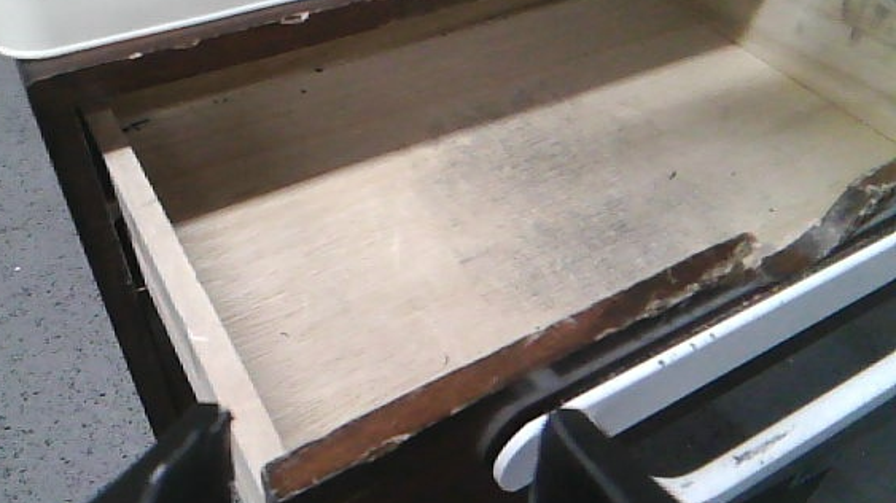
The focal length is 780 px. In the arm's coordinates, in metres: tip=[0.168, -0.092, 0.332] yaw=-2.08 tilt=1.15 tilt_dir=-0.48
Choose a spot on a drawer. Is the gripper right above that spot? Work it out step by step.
Drawer: at (406, 217)
Where the gripper would land: below the image
Gap right in the image: about 0.005 m
Gap up in the image: about 0.165 m
Image right, in the arm's axes = (cos(yaw), sin(yaw)) = (cos(-2.08), sin(-2.08)) = (-0.487, -0.873)
Image up, in the arm's axes = (-sin(yaw), cos(yaw)) = (0.873, -0.487)
Move = gap right * image right + gap up * image up = 0.005 * (-0.487, -0.873) + 0.165 * (0.873, -0.487) = (0.142, -0.085) m
Goal = tip + move = (0.168, -0.092) + (0.142, -0.085) = (0.310, -0.177) m
Length of the move = sqrt(0.142^2 + (-0.085)^2) = 0.165 m
Lined up (within 0.02 m)? 0.165 >= 0.02, so no
